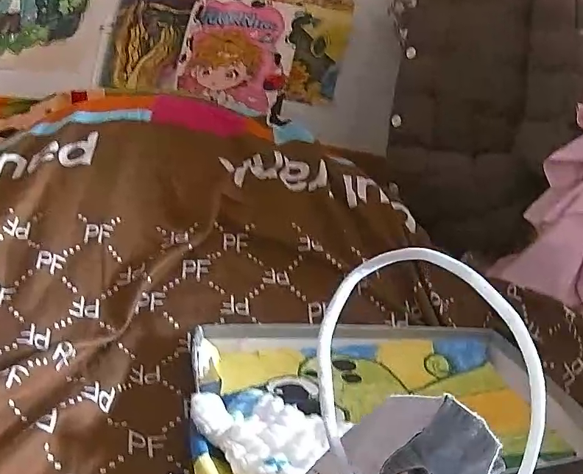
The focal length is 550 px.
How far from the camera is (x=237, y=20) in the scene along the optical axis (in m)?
1.17

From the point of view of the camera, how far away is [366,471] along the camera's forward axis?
118 millimetres

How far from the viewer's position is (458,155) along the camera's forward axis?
0.94 m

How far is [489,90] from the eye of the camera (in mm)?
908

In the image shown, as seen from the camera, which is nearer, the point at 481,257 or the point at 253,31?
the point at 481,257

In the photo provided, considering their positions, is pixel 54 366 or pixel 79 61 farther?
pixel 79 61

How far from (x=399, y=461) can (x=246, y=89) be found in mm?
1167

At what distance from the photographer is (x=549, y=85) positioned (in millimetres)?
818

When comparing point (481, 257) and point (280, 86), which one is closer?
point (481, 257)

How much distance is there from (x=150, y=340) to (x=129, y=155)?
304 millimetres

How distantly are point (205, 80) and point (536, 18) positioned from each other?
2.253 ft

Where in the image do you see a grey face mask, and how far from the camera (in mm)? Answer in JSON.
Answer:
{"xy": [435, 436], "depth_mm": 122}

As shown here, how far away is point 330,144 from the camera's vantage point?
1.30 meters

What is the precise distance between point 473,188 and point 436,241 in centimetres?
12.3

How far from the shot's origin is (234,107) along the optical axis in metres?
1.21

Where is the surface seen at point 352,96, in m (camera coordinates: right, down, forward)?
(0.138, -0.341, 1.289)

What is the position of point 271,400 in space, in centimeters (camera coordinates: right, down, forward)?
(-1.7, 12.6, 41.8)

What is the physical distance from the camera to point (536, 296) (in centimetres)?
63.3
